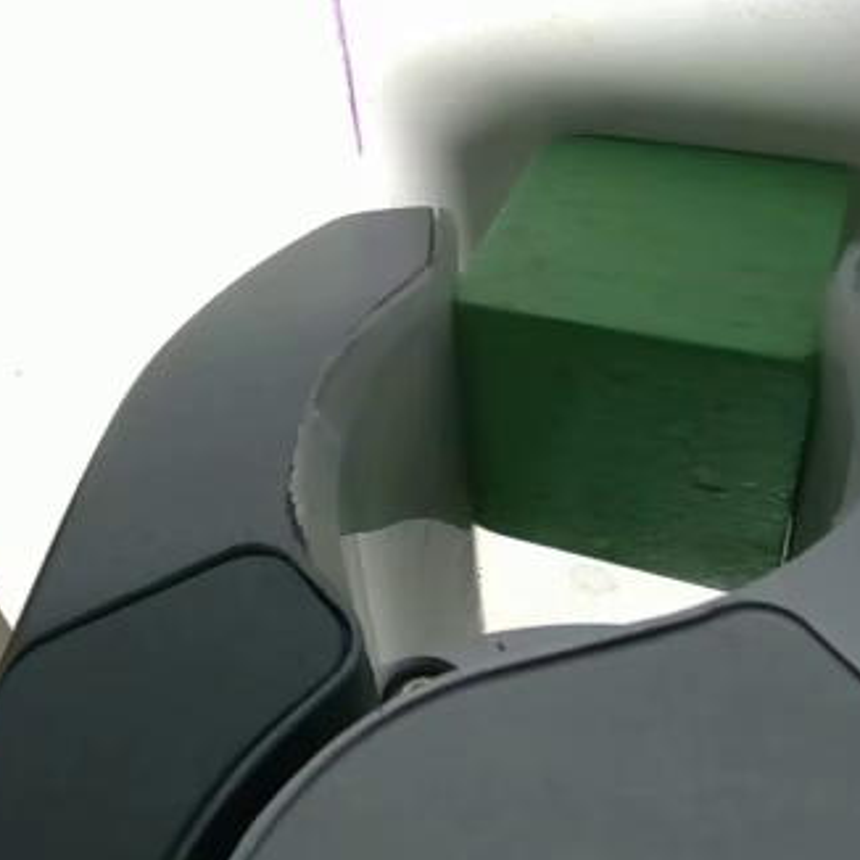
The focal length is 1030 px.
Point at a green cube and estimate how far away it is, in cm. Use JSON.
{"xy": [639, 299], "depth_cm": 10.8}
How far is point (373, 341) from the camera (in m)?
0.096
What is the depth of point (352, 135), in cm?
15.7
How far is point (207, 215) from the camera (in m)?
0.182
